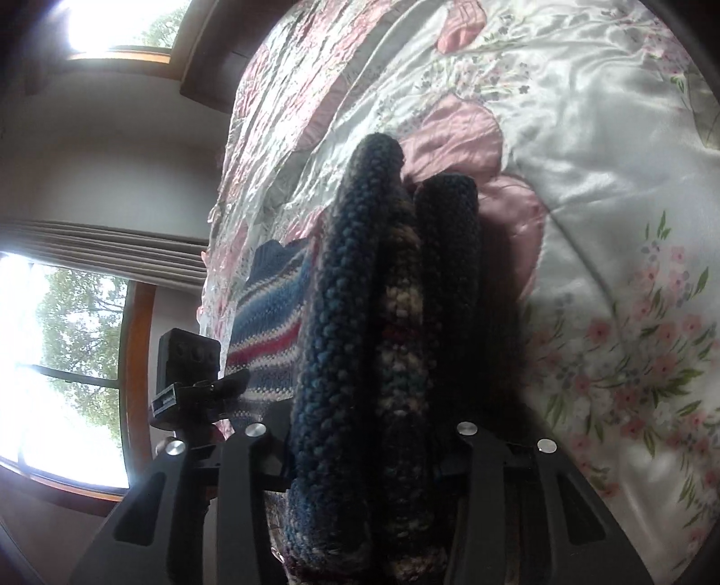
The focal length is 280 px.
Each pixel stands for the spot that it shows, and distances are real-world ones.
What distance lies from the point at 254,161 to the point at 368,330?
33.38 inches

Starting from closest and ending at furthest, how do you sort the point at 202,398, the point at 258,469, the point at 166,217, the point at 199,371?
1. the point at 258,469
2. the point at 202,398
3. the point at 199,371
4. the point at 166,217

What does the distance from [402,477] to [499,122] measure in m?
0.176

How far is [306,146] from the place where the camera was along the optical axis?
392 millimetres

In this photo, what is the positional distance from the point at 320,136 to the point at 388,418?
0.423m

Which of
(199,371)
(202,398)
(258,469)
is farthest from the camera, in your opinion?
(199,371)

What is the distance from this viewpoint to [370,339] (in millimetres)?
84

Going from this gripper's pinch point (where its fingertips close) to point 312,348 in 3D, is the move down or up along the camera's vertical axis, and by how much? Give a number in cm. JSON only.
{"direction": "up", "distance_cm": 2.5}

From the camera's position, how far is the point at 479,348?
120 millimetres

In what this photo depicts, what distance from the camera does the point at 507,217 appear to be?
4.55 inches

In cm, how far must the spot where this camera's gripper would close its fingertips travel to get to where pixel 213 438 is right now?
19.5

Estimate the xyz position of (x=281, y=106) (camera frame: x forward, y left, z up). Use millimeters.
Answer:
(624, 227, 581)

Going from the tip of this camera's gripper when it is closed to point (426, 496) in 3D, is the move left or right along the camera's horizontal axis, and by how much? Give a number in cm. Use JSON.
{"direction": "right", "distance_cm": 1.9}

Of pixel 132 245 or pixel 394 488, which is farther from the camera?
pixel 132 245

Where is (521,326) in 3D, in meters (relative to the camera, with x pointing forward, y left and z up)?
(0.104, -0.069, -0.009)

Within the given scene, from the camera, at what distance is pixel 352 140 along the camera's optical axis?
0.288 m

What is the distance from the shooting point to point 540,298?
9.8 cm

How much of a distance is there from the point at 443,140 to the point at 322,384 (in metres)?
0.175

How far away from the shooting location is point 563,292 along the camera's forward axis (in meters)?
0.089

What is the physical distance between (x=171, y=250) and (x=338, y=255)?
169.0 cm

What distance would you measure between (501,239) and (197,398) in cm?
24.5

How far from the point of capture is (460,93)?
14.3cm

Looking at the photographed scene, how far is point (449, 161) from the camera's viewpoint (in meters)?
0.153

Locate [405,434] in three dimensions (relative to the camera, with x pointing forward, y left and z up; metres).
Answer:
(0.073, -0.013, -0.037)

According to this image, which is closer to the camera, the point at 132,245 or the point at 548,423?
the point at 548,423

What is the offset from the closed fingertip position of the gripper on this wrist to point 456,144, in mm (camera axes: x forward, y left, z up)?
(20, -62, 142)

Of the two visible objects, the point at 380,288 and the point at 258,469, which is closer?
the point at 258,469
